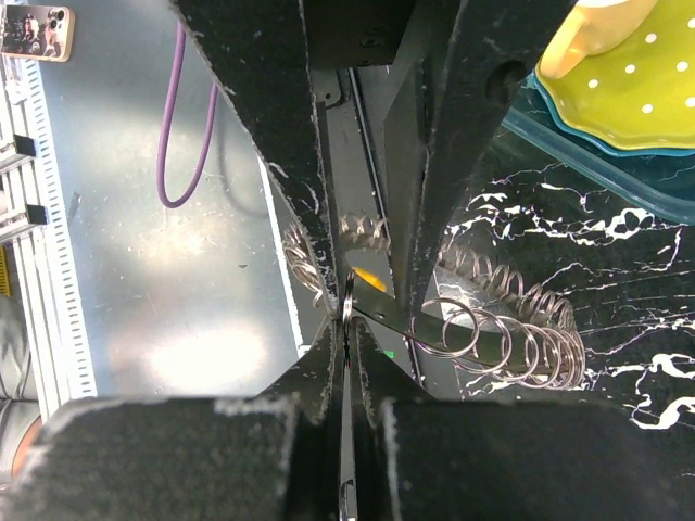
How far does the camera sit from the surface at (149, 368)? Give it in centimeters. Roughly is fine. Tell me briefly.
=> The surface at (149, 368) sits about 57 centimeters away.
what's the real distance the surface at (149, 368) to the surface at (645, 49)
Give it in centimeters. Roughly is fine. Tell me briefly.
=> Looks like 64 centimeters.
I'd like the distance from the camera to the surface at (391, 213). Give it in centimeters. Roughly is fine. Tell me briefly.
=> Around 13 centimeters.
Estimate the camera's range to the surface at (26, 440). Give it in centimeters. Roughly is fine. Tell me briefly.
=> Approximately 3 centimeters.
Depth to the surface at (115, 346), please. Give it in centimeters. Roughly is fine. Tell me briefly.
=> 59 centimeters.
